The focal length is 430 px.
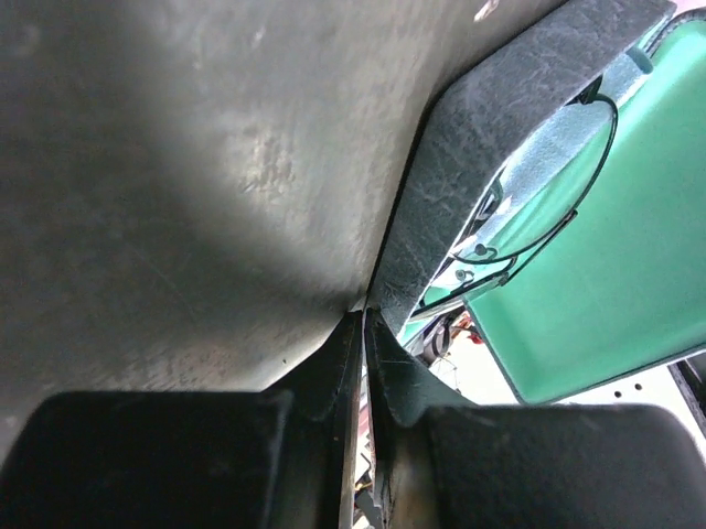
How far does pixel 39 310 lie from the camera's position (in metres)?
0.042

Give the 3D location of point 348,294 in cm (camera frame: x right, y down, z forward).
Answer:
(-0.3, 0.9, 13.2)

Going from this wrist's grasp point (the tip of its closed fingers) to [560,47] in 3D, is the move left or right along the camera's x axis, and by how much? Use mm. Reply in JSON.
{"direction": "right", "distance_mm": 35}

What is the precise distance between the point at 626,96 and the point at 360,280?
0.297ft

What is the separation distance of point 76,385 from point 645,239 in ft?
0.557

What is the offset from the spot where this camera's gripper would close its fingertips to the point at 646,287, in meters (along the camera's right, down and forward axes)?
(0.104, -0.011, 0.007)

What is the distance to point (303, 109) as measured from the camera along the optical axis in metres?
0.051

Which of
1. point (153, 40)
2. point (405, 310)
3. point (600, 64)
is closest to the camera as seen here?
point (153, 40)

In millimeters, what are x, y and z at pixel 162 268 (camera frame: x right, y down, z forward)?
(-24, 0, 53)

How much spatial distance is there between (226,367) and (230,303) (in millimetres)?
28

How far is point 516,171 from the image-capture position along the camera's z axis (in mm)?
131

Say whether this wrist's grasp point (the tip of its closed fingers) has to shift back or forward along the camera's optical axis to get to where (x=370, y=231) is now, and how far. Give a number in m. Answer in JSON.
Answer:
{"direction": "back", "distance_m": 0.045}

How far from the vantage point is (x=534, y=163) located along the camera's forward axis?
0.431 feet

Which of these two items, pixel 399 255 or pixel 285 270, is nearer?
pixel 285 270

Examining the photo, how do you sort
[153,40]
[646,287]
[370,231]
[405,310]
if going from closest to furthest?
[153,40] → [370,231] → [405,310] → [646,287]

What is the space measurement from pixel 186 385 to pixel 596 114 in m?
0.127

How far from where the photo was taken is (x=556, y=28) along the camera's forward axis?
7.9 cm

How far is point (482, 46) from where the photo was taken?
77mm

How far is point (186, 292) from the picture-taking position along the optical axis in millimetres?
61

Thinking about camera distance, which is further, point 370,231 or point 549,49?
point 370,231

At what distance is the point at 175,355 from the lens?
0.073 m

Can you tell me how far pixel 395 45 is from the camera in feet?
0.184

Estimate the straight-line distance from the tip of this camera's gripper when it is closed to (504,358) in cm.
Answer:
9.4

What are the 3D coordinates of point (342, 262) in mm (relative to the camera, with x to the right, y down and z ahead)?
(-4, -1, 106)

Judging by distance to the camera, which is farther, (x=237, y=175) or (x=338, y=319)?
(x=338, y=319)

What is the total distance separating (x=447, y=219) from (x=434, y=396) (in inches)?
1.52
